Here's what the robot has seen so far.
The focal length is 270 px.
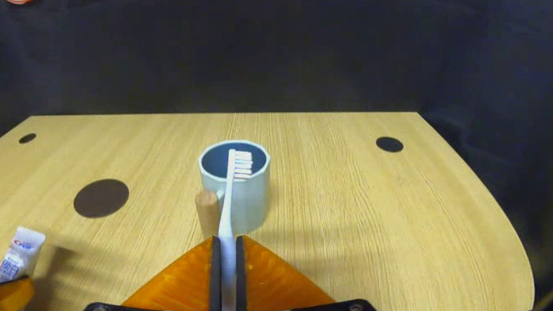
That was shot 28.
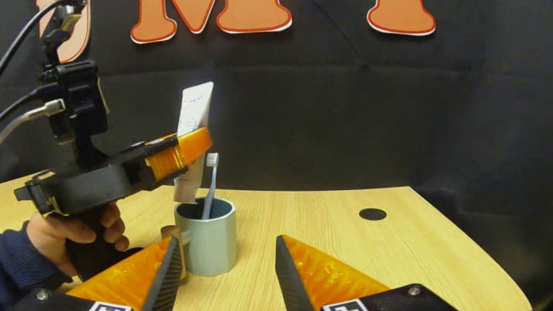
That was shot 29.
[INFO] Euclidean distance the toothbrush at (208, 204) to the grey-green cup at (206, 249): 6.4 cm
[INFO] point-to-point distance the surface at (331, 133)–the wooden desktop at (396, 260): 30.5 cm
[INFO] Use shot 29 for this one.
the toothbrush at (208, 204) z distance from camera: 31.2 cm
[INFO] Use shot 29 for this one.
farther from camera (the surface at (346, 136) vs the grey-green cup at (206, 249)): the surface at (346, 136)
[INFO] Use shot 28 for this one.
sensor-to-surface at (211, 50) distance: 43.3 cm
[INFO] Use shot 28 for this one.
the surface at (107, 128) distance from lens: 48.2 cm
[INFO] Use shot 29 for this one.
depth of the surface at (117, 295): 8.4 cm
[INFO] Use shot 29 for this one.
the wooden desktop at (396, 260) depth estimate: 30.2 cm
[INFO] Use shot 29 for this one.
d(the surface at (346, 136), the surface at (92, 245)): 47.0 cm
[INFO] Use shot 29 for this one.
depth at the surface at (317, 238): 37.5 cm
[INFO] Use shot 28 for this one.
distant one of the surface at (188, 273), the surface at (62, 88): the surface at (62, 88)
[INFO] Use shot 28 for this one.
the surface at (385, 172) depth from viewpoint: 38.4 cm
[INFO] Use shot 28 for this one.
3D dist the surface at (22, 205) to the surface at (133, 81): 35.8 cm
